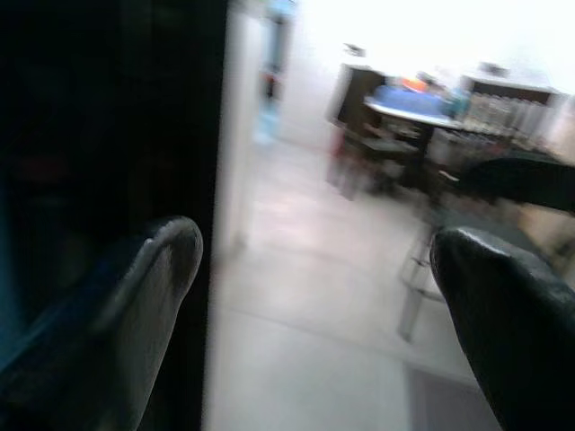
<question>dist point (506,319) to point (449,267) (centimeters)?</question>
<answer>2.2 centimetres</answer>
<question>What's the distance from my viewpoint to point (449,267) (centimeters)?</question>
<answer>9.3 centimetres</answer>
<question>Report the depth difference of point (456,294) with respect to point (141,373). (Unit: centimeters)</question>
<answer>2.3 centimetres</answer>
